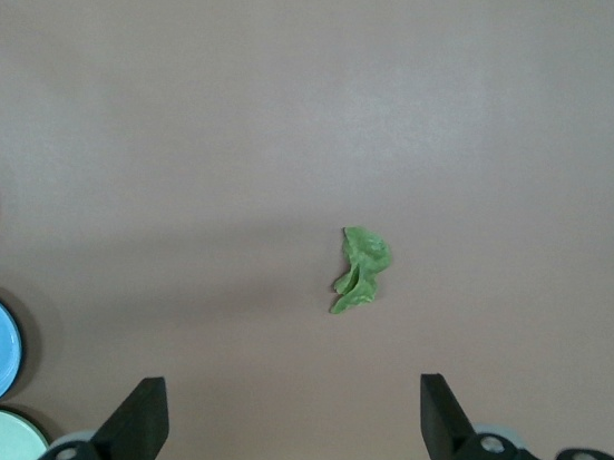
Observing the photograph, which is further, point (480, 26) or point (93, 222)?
point (93, 222)

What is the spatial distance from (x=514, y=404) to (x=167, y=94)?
70.4cm

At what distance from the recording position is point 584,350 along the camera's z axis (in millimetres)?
647

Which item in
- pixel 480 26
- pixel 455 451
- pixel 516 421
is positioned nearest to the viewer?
pixel 455 451

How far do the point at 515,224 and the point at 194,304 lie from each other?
19.42 inches

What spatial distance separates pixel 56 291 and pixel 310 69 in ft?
1.65

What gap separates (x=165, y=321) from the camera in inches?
26.20

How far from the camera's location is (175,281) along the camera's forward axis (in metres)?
0.66

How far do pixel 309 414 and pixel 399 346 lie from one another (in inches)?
7.06

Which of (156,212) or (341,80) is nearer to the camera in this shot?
(341,80)

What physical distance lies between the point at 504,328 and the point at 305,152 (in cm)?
40.1

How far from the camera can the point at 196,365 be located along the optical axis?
26.55 inches

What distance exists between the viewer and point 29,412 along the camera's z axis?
0.70 m

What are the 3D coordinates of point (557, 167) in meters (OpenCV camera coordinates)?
(0.364, -0.090, 0.606)

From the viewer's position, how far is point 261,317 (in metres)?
0.66

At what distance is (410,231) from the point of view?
63.0 cm

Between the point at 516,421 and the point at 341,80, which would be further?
the point at 516,421

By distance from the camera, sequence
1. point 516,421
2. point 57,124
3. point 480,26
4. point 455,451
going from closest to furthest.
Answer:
point 455,451 < point 480,26 < point 57,124 < point 516,421

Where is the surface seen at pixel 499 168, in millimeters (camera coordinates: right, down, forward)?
(279, -89, 610)

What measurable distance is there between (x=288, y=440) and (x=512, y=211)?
1.627 feet

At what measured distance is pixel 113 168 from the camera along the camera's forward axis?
632mm

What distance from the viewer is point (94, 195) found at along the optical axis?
2.099ft

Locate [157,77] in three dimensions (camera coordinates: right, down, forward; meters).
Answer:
(-0.210, -0.215, 0.610)
